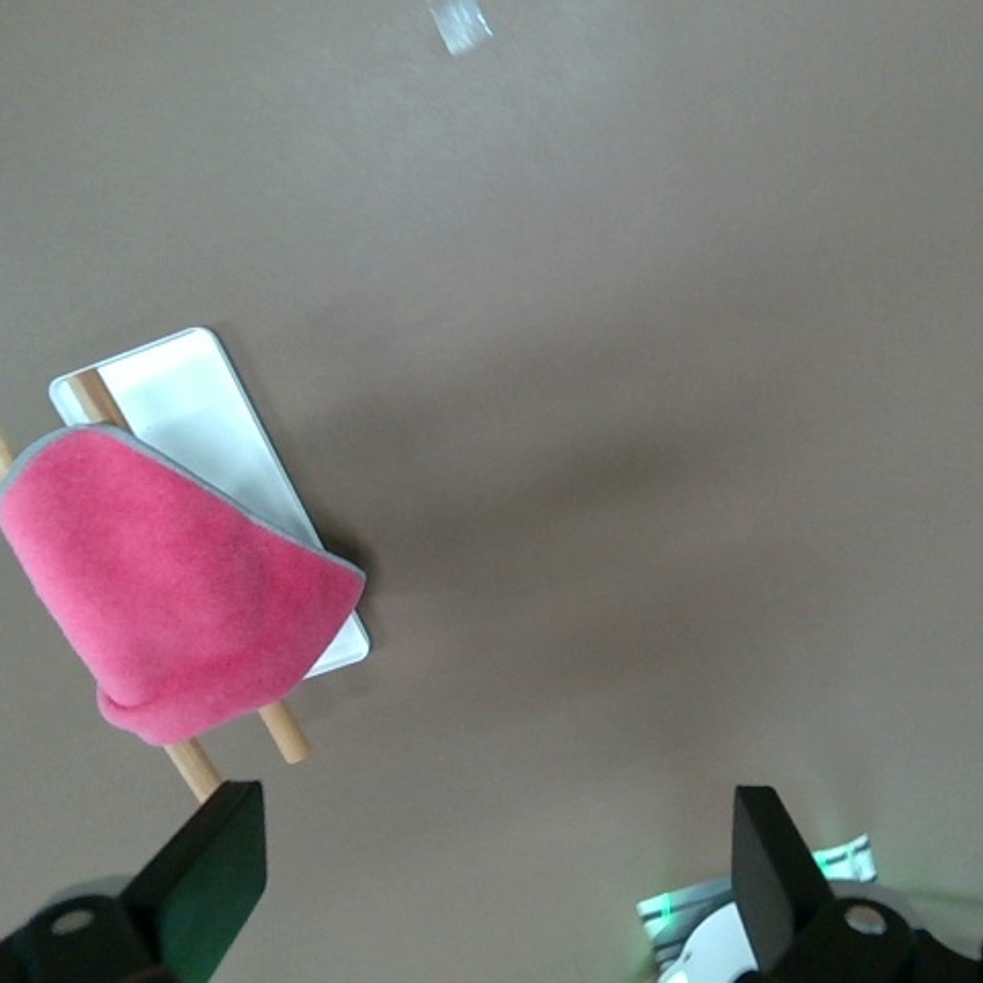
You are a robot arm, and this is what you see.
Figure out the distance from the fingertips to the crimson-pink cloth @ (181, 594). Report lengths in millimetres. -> 298 mm
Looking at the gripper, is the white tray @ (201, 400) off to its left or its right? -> left
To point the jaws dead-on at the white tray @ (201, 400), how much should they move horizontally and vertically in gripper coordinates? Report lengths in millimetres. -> left: 204 mm, up: 95 mm
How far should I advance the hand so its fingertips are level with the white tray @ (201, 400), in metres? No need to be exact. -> 0.32 m
